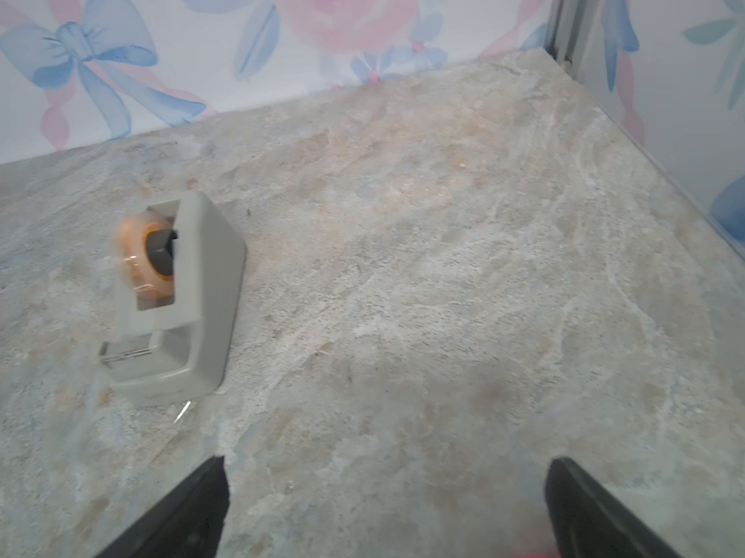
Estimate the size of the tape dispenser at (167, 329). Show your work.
Real span: about 12.1 cm
Edge pixels: (156, 405), (188, 191)
Span in the image = sqrt((188 - 156)^2 + (405 - 191)^2) = 216 px
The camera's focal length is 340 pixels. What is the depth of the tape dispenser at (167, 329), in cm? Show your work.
Distance = focal length * real span / span in the image = 340 * 12.1 / 216 = 19.0 cm
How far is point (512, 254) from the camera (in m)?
0.224
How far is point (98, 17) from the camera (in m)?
0.331
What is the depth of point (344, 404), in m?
0.183
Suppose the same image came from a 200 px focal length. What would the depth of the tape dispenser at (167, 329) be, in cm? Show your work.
Distance = focal length * real span / span in the image = 200 * 12.1 / 216 = 11.2 cm
